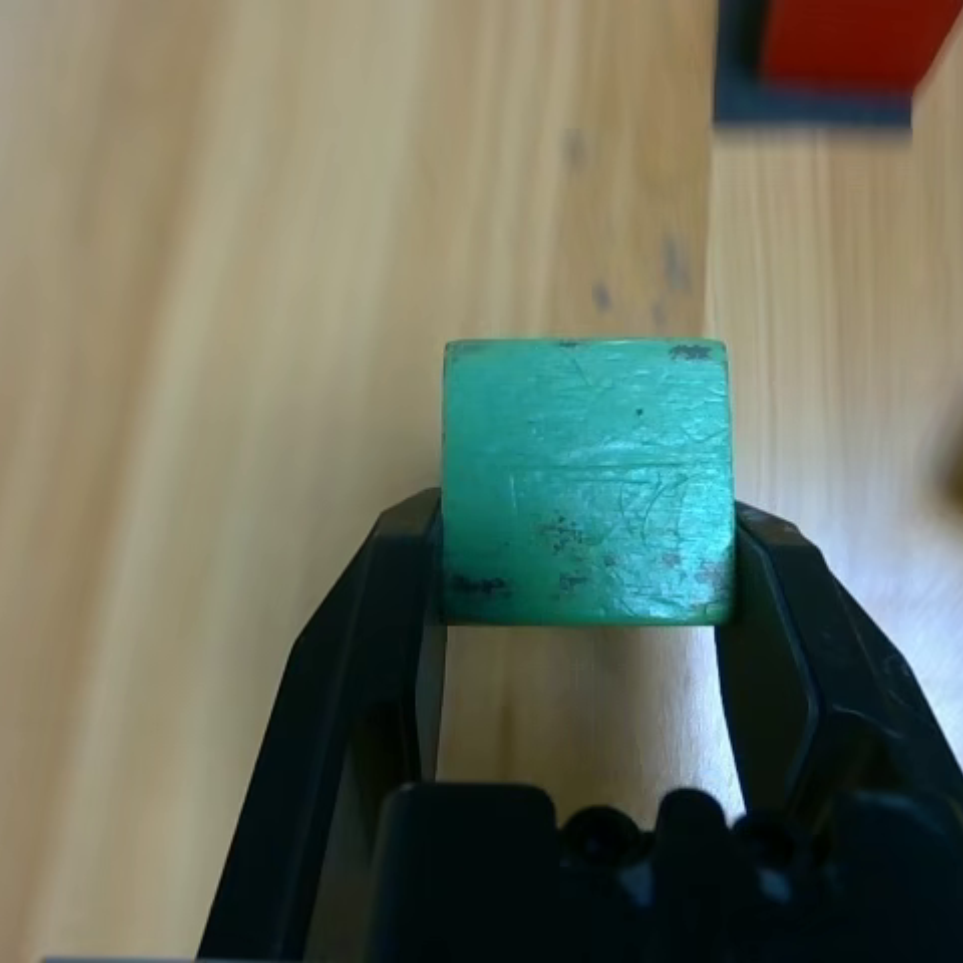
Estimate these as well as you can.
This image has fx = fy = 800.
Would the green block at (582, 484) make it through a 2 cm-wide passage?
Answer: No
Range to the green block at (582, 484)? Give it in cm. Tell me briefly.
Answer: Looking through the camera, the green block at (582, 484) is about 10.5 cm away.
